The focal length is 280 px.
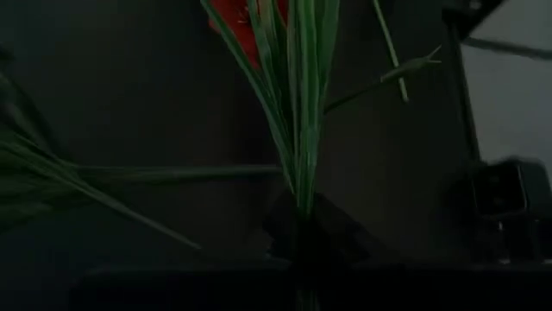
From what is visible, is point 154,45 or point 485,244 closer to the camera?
point 485,244

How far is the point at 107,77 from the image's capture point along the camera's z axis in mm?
261

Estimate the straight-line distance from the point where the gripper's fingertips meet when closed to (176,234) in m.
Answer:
0.148

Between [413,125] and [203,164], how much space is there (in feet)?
0.683

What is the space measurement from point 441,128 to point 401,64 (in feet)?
0.269

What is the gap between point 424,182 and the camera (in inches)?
10.25

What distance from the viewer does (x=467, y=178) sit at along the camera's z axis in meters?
0.267

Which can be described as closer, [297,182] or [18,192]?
[297,182]

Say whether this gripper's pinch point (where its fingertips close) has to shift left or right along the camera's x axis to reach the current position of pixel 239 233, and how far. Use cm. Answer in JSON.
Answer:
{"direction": "left", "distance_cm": 4.1}

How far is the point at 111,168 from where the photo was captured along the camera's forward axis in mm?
232

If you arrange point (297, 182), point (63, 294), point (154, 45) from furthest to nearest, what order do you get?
point (154, 45) → point (63, 294) → point (297, 182)

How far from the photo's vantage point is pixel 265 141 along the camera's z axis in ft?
0.838

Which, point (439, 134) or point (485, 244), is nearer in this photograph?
point (485, 244)

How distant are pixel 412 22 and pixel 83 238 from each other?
1.310 ft

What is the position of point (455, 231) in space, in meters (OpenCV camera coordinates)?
(0.159, 0.066, 0.248)

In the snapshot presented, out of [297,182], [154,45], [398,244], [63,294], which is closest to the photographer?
[297,182]

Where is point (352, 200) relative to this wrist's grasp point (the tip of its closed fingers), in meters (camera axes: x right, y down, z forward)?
(0.056, 0.018, 0.136)

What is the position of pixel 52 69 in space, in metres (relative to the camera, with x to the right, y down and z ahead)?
(-0.211, -0.083, 0.258)

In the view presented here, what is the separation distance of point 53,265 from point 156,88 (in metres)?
0.164

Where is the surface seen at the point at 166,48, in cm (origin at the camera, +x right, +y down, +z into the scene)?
(-11.2, -11.0, 27.9)

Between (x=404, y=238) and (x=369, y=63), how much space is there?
183mm

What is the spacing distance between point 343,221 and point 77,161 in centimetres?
24.1

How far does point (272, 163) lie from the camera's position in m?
0.249

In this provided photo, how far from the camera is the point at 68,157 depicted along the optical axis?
230 millimetres

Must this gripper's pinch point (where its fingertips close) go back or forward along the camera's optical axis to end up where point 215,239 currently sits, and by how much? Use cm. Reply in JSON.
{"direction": "forward", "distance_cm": 11.2}

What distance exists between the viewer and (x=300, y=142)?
0.097 metres

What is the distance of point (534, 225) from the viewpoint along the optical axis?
0.226 metres
